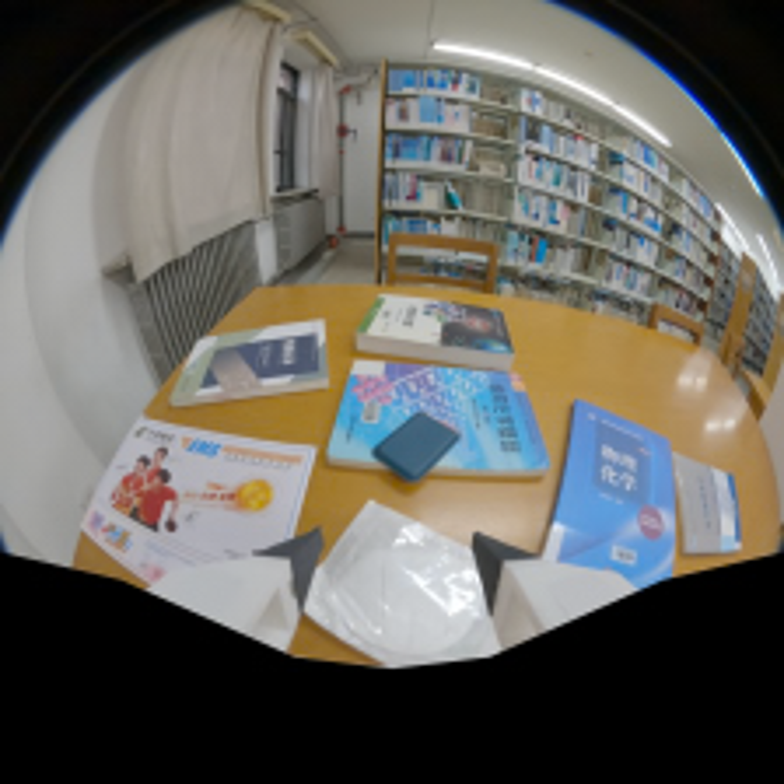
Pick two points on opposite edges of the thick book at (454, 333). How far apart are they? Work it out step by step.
Actual span ≈ 24.9 cm
Endpoints: (367, 321), (509, 341)
Span in pixels = √((509 - 367)² + (341 - 321)²) = 143 px
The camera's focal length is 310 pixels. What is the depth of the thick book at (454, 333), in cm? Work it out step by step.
Distance from the camera = focal length · actual span / span in pixels = 310 · 24.9 / 143 = 54.0 cm
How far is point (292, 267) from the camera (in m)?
2.930
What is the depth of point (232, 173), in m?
1.290
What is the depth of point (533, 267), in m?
2.076
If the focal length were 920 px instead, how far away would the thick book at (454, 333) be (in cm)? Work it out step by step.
Distance from the camera = focal length · actual span / span in pixels = 920 · 24.9 / 143 = 160.2 cm
